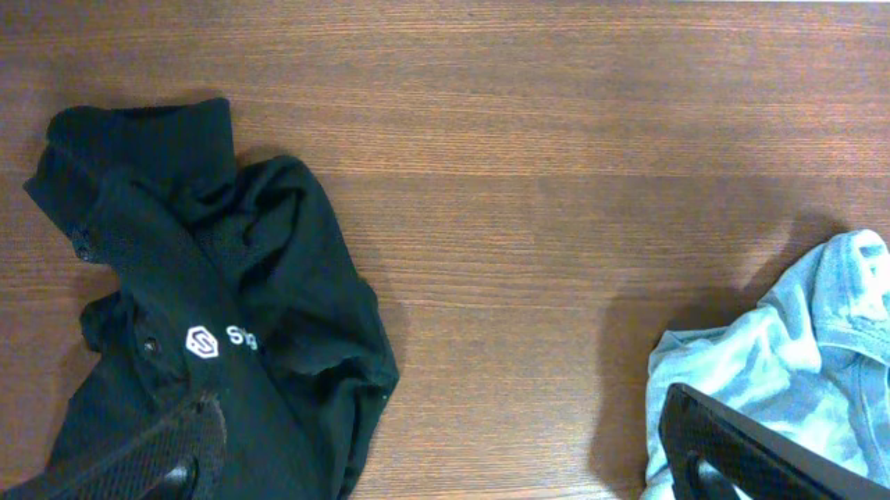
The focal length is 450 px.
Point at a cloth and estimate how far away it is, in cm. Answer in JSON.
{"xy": [239, 317], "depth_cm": 29.0}
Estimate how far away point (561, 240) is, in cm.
35.4
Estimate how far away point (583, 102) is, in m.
0.363
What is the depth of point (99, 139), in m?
0.284
